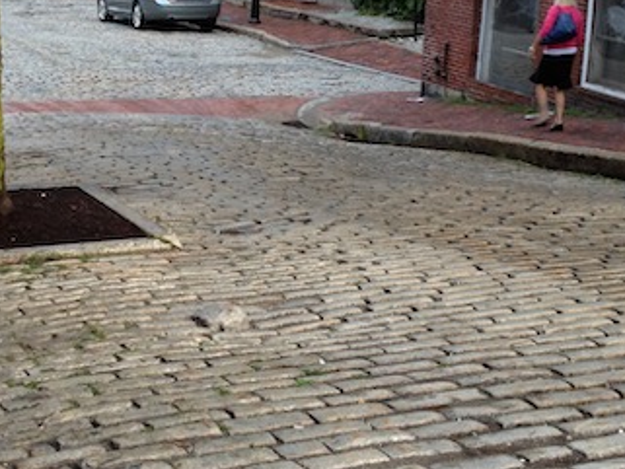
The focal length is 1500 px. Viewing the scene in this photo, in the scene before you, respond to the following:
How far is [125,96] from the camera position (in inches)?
883

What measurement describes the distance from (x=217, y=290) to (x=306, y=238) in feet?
5.49

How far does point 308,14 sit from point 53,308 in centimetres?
2486

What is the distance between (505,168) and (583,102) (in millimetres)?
4381

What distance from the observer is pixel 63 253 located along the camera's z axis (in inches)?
383

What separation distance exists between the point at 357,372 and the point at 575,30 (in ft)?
31.8

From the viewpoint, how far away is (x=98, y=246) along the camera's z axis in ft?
32.3

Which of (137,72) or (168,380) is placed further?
(137,72)

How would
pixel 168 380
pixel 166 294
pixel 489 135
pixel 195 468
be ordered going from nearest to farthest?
pixel 195 468 → pixel 168 380 → pixel 166 294 → pixel 489 135

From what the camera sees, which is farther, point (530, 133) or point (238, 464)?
point (530, 133)

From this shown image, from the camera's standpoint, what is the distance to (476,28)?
21313mm

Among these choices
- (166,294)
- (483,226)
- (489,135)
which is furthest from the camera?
(489,135)

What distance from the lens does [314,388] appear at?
275 inches

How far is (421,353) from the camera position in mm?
7558

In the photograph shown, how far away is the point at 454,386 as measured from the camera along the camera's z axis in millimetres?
7007

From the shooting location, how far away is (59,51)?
27.4 metres

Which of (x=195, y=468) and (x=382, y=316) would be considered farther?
(x=382, y=316)

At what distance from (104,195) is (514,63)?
1037 cm

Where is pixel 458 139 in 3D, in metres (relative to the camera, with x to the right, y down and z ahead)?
(1.57, -1.03, 16.38)

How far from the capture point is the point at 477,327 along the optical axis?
8.02m

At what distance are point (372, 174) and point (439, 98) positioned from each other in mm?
7726

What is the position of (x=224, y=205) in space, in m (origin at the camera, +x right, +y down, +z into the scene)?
(-0.69, -0.23, 11.81)

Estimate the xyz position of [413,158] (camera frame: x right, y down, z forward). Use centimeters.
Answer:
(104, -79, 1564)
